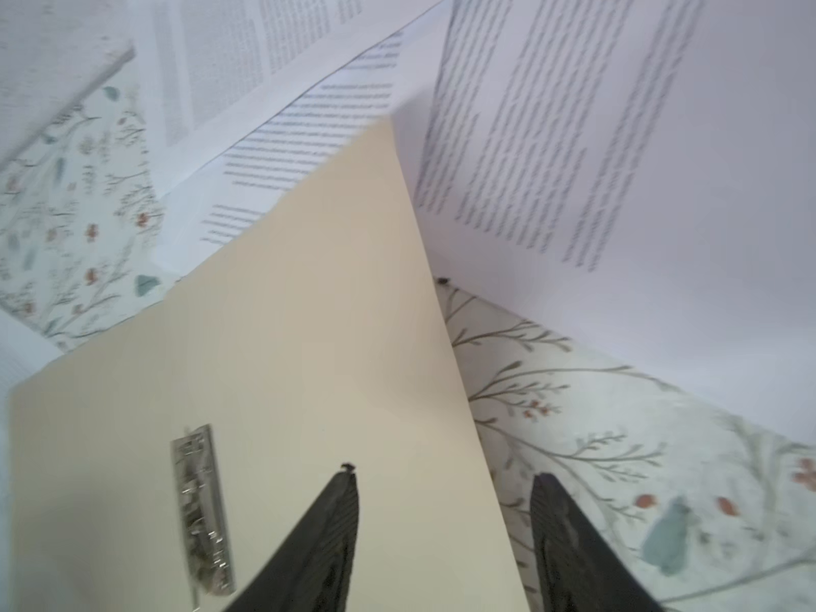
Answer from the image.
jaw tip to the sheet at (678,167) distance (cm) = 17.0
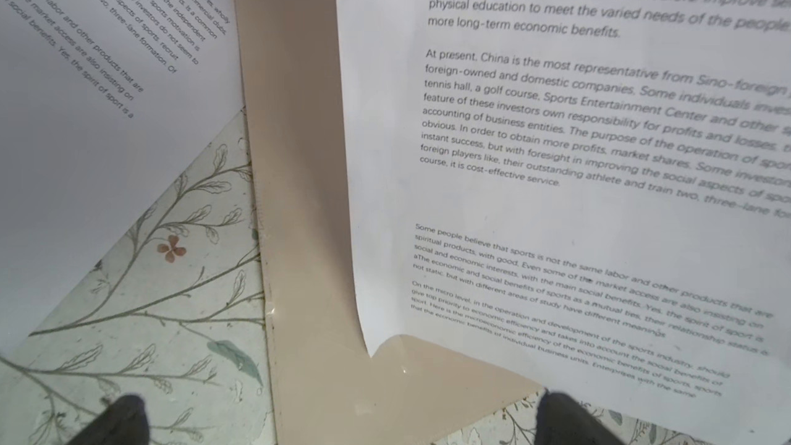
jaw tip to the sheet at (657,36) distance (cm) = 13.6
